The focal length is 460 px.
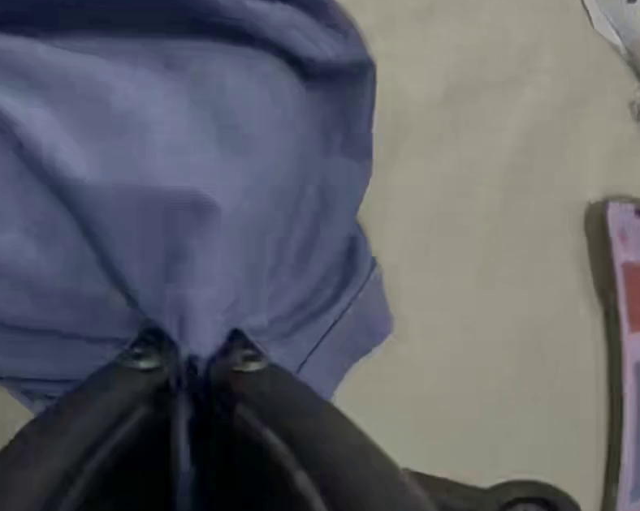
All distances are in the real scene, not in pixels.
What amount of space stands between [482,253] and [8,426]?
0.18 m

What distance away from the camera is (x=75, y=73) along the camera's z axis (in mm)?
122

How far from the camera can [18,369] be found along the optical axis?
4.22 inches

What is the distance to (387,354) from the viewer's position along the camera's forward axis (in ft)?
0.53

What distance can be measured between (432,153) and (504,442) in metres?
0.12

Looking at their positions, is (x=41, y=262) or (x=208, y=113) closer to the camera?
(x=41, y=262)

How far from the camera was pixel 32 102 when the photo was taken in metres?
0.11

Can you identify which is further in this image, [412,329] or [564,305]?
[564,305]

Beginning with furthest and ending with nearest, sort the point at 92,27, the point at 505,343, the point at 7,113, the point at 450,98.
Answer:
the point at 450,98, the point at 505,343, the point at 92,27, the point at 7,113

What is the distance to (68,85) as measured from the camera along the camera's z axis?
0.12m

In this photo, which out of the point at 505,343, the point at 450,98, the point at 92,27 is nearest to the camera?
the point at 92,27

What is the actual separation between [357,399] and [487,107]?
154 millimetres

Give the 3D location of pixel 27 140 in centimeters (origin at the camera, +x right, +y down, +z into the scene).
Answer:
(-8.3, -3.0, 11.0)

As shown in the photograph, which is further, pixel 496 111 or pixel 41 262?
pixel 496 111

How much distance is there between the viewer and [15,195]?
0.360 feet

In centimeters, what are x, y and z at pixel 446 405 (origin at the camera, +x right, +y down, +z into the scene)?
(4.7, 5.5, 16.4)

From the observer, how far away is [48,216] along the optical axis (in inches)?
4.43

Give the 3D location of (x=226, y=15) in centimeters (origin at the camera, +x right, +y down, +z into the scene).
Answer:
(-3.2, -8.7, 14.9)

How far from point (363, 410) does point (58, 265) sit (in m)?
0.11

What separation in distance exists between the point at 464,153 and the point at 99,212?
15.8 centimetres

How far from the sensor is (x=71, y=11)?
5.25 inches

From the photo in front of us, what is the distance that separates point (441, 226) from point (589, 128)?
14.5 centimetres

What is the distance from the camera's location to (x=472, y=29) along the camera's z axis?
0.24m
